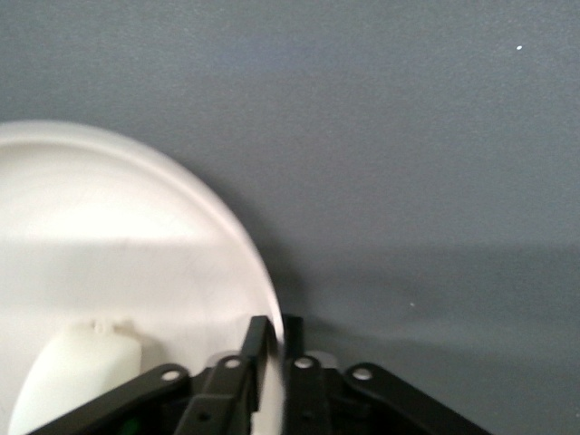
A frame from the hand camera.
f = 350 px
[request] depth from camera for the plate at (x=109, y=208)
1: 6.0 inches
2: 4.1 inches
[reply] 1
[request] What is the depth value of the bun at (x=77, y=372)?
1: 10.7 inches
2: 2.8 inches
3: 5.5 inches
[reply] 3
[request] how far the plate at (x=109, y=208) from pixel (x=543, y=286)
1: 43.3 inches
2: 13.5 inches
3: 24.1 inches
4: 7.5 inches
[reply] 4
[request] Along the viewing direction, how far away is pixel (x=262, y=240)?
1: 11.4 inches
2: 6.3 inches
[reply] 2
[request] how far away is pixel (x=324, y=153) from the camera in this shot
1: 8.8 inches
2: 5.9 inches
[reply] 2
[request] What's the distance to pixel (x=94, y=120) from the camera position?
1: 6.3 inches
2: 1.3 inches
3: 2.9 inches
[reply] 1
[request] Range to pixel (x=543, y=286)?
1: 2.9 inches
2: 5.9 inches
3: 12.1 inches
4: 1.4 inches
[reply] 2
